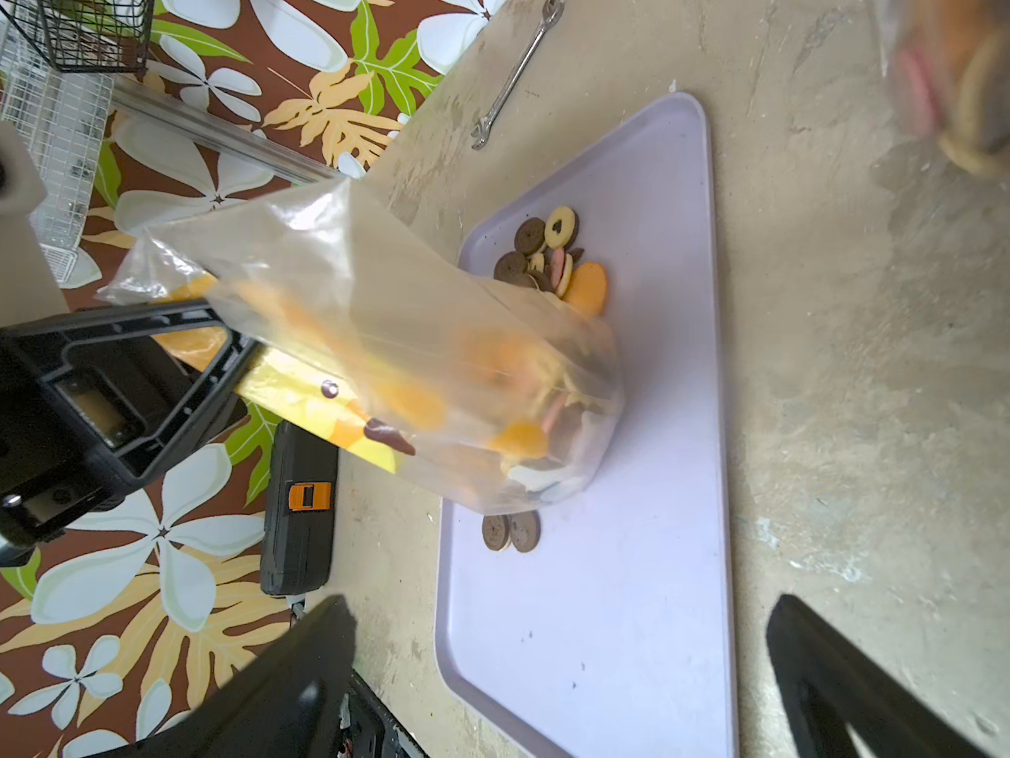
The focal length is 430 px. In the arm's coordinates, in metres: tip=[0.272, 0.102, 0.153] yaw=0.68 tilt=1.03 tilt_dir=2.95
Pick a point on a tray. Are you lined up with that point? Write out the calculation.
Tray: pixel (583, 633)
Going straight down, the gripper lands at: (794, 562)
Error right in the picture ~ -0.128 m
Error up in the picture ~ -0.051 m
Picture right, in the arm's axes = (cos(yaw), sin(yaw)) = (cos(0.68), sin(0.68)) = (0.778, 0.629)
Picture up, in the arm's axes = (-sin(yaw), cos(yaw)) = (-0.629, 0.778)
Move = error right * picture right + error up * picture up = -0.128 * (0.778, 0.629) + (-0.051) * (-0.629, 0.778) = (-0.068, -0.120) m
Goal = tip + move = (0.272, 0.102) + (-0.068, -0.120) = (0.204, -0.018) m
Distance to move = sqrt((-0.068)**2 + (-0.120)**2) = 0.138 m
Lined up (within 0.02 m)? 0.138 >= 0.02, so no
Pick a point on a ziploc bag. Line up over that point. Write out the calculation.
Ziploc bag: pixel (436, 367)
Going straight down, the gripper lands at: (794, 562)
Error right in the picture ~ -0.075 m
Error up in the picture ~ 0.071 m
Picture right, in the arm's axes = (cos(yaw), sin(yaw)) = (cos(0.68), sin(0.68)) = (0.778, 0.629)
Picture up, in the arm's axes = (-sin(yaw), cos(yaw)) = (-0.629, 0.778)
Move = error right * picture right + error up * picture up = -0.075 * (0.778, 0.629) + 0.071 * (-0.629, 0.778) = (-0.103, 0.008) m
Goal = tip + move = (0.272, 0.102) + (-0.103, 0.008) = (0.169, 0.110) m
Distance to move = sqrt((-0.103)**2 + 0.008**2) = 0.103 m
Lined up before moving (within 0.02 m)? 0.103 >= 0.02, so no
